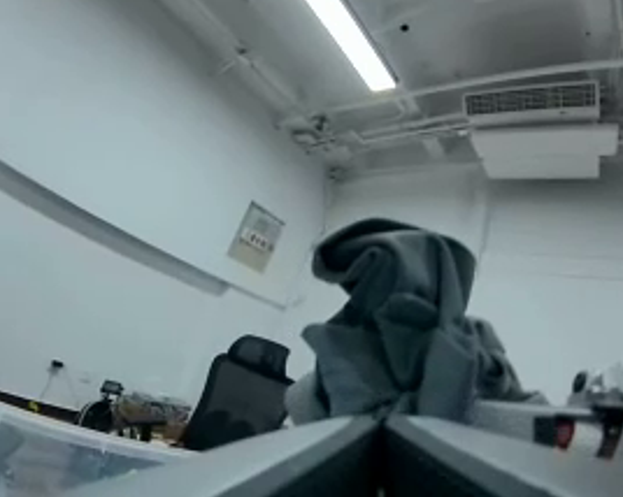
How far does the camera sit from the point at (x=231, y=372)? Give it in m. 1.79 m
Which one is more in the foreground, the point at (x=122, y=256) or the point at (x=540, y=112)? the point at (x=540, y=112)
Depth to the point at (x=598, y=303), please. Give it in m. 1.87 m
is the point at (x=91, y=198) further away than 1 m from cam yes
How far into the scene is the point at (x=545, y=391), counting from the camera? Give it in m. 1.88 m
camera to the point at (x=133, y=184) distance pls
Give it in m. 2.52 m
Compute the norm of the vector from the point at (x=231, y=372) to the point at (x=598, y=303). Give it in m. 2.35 m
